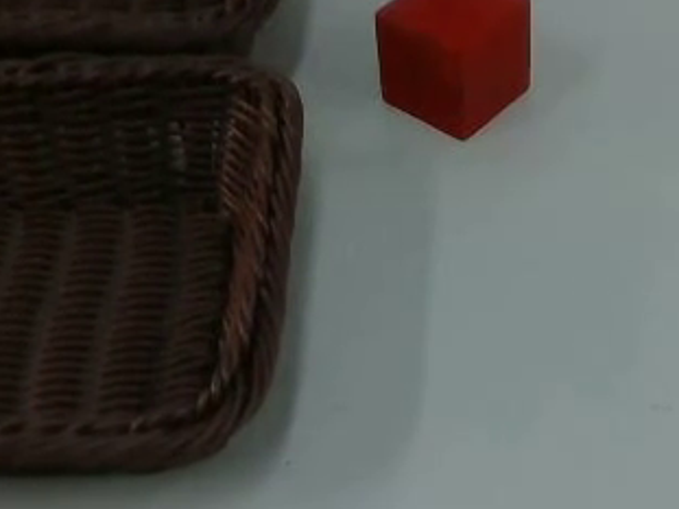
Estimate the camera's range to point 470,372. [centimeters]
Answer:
50.3 centimeters, roughly.
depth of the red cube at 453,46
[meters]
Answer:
0.568 meters, roughly.
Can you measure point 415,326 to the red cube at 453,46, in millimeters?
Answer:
~125 millimeters
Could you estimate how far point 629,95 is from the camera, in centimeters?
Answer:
Its depth is about 61.3 centimeters.
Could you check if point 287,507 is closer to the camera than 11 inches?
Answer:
No
